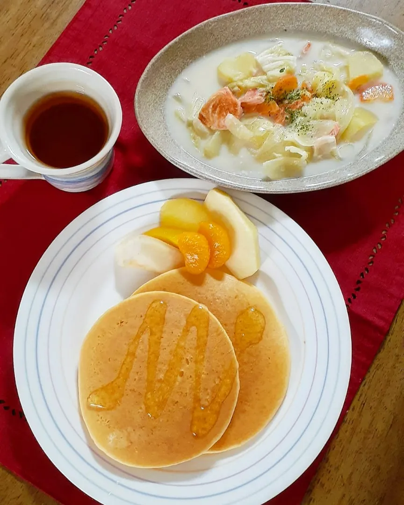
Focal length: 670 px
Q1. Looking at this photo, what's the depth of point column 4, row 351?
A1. 0.481 m

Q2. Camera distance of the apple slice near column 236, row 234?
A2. 0.463 m

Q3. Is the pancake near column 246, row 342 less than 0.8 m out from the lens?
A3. yes

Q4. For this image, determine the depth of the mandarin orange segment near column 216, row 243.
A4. 0.458 m

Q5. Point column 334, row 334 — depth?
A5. 0.465 m

